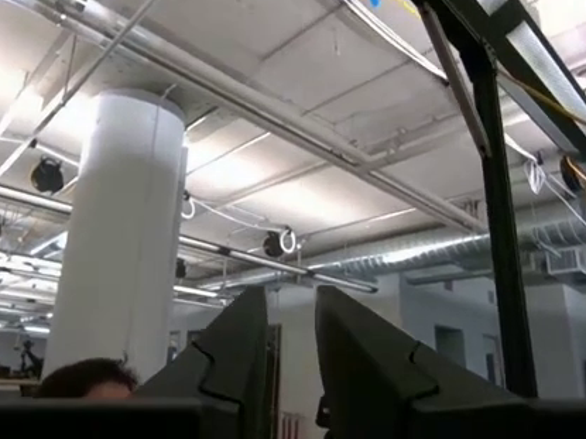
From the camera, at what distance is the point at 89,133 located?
2.965m

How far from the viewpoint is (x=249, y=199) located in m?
4.376

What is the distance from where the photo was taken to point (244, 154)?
3718 mm

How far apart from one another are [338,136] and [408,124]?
1.738ft

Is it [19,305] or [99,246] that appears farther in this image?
[19,305]

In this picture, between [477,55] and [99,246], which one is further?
[99,246]

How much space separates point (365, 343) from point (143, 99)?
10.309 ft

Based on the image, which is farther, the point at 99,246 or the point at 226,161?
the point at 226,161

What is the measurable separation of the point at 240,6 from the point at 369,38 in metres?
0.795

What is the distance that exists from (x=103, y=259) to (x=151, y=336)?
53.7cm

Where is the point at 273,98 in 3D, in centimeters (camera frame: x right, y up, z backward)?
(-14.1, 81.4, -307.6)

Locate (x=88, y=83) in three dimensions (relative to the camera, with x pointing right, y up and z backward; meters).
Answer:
(-1.328, 0.877, -2.849)

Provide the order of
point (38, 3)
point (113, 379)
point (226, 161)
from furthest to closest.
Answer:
point (226, 161) > point (38, 3) > point (113, 379)

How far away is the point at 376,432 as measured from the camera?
7.5 cm

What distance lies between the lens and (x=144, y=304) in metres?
2.615

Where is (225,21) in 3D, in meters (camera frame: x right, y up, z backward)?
(-0.380, 1.095, -2.511)

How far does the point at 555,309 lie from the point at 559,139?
3.761 m

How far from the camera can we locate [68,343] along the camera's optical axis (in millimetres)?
2448

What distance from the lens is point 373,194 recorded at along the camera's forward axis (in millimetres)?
4395

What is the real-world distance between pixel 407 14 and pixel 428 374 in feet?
9.451

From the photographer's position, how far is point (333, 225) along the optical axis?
5007mm

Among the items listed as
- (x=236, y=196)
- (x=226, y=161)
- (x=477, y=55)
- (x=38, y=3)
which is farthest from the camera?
(x=236, y=196)

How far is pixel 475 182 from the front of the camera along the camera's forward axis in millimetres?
4246
